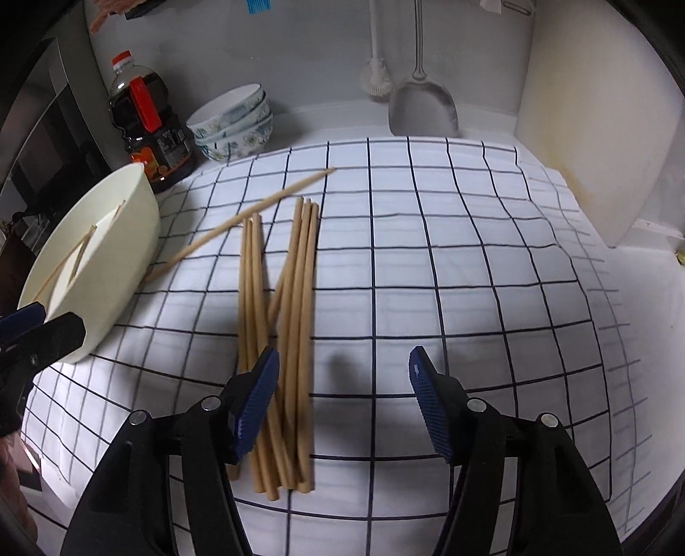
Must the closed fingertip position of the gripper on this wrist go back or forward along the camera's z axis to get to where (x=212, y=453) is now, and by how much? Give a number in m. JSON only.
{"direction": "back", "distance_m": 0.075}

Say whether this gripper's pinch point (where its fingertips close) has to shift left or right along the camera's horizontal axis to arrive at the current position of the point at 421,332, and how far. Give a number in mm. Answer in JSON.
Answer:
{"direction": "right", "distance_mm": 51}

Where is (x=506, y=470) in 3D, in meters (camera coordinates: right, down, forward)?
(0.099, 0.109, 0.109)

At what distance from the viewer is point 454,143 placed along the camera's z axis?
0.257 meters

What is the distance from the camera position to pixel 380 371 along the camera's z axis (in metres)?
0.159

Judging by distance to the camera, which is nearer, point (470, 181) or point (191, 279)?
point (191, 279)

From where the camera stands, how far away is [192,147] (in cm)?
34.5

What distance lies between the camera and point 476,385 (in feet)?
0.477

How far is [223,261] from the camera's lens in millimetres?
223

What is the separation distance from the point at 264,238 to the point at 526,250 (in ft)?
0.786

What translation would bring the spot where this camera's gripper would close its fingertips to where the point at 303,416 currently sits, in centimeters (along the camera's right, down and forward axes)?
(-2.5, 3.8, 1.5)

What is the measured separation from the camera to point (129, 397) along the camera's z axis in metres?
0.153

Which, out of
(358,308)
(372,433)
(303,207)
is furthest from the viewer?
(303,207)

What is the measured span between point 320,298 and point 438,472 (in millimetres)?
143

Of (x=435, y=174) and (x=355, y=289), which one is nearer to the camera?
(x=355, y=289)

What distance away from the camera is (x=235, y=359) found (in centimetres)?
17.1

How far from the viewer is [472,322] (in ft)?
0.555

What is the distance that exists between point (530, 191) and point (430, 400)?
28.4 cm

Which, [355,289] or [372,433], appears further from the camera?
[355,289]

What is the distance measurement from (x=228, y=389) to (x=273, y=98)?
16.61 inches

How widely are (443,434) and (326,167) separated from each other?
0.280 meters

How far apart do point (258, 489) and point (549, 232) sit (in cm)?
31.9

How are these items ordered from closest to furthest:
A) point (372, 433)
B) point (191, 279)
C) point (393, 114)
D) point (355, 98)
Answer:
point (372, 433) < point (191, 279) < point (393, 114) < point (355, 98)

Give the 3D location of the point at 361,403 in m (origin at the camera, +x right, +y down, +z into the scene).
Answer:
(0.011, 0.067, 0.148)

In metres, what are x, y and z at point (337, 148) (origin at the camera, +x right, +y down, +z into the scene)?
(-0.008, -0.168, 0.276)

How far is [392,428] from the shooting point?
13.8 cm

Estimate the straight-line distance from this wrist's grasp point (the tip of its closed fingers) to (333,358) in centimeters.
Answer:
3.8
